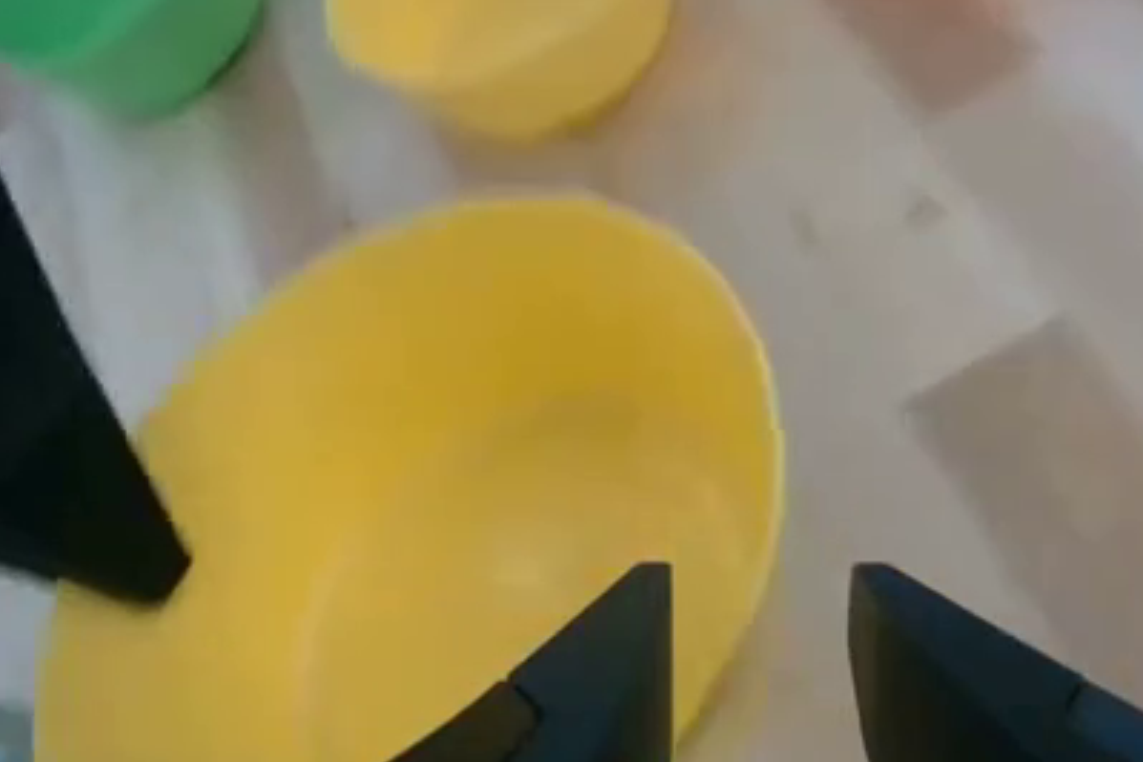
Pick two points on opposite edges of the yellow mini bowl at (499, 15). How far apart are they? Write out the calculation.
True size ~ 11.0 cm
Edge pixels: (330, 32), (663, 32)
Size in the image = 663 - 330 = 333 px
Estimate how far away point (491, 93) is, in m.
0.284
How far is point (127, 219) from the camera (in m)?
0.376
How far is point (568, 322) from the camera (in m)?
0.177
